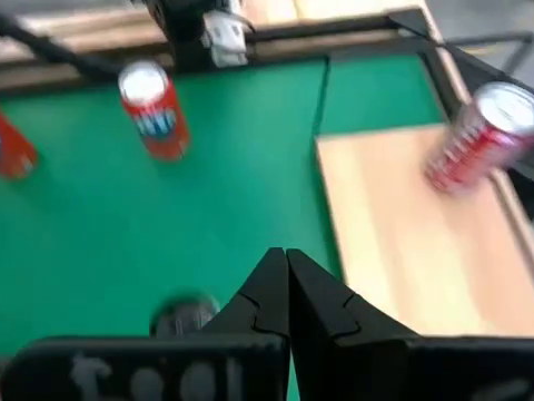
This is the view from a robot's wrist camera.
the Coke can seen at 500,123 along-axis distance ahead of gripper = 22.6cm
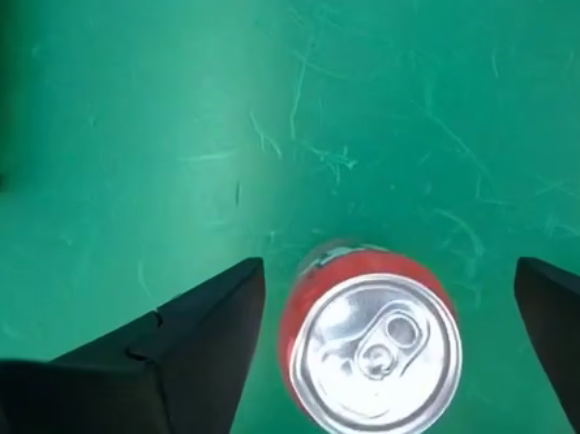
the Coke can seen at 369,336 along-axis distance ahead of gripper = 2.2cm
